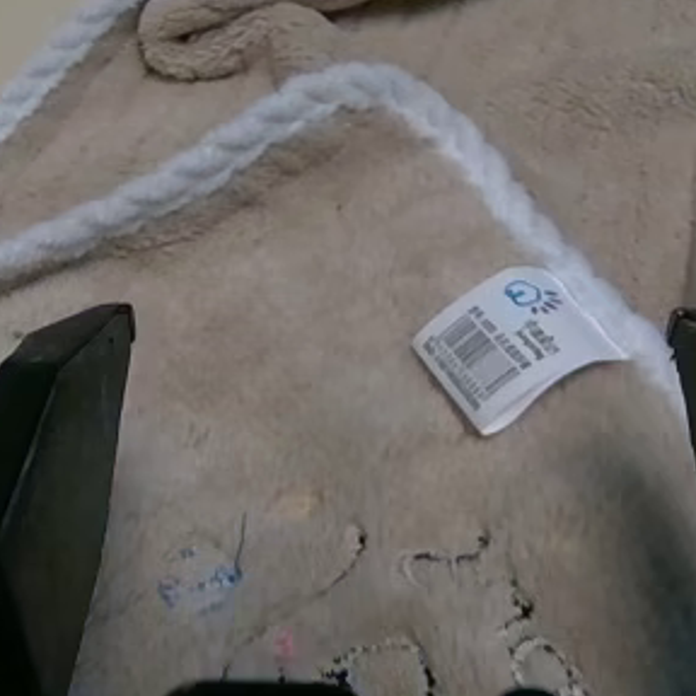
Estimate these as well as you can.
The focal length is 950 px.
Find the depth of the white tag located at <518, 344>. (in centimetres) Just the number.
16.5

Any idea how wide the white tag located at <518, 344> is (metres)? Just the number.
0.028

